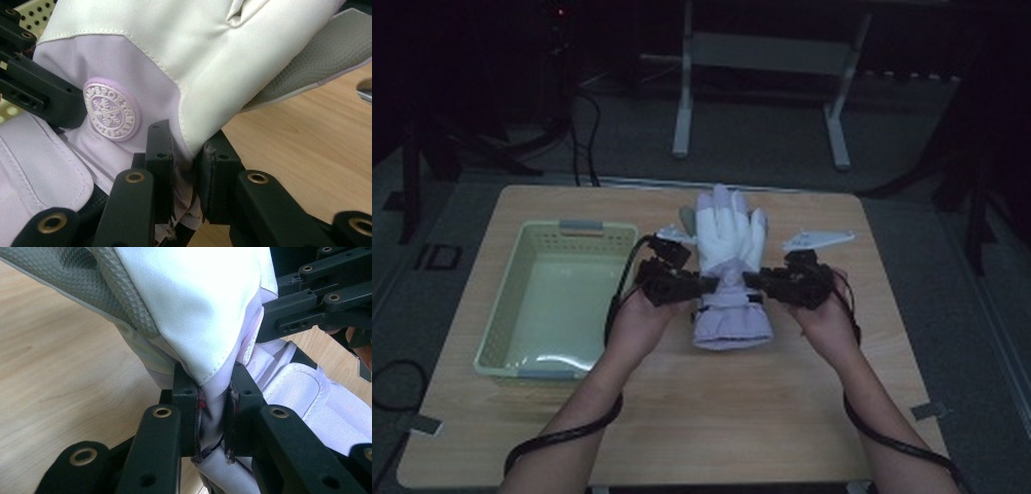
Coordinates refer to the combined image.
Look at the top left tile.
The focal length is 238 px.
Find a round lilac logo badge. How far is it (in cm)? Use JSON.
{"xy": [110, 110], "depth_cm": 9.5}
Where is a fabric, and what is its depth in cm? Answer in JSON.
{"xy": [185, 163], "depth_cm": 9.5}
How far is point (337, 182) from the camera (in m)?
0.213
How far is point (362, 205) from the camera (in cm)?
19.9
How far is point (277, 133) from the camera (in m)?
0.254
